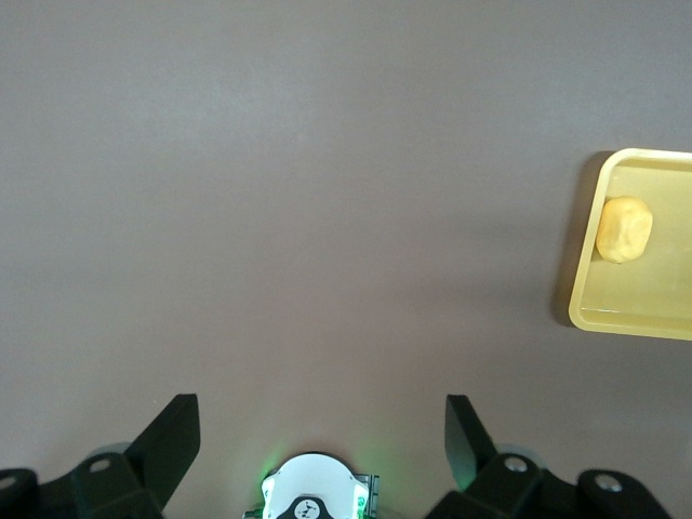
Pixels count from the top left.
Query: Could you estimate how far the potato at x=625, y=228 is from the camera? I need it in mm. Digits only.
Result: 562
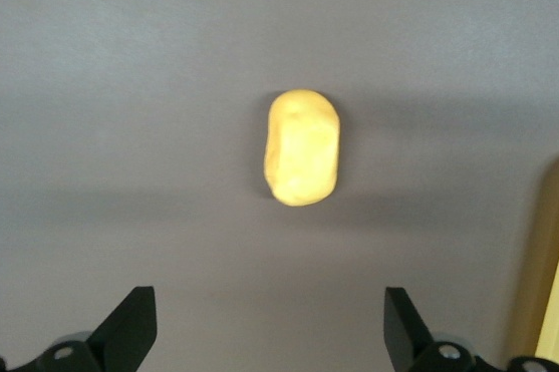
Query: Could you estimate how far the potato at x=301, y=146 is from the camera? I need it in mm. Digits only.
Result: 283
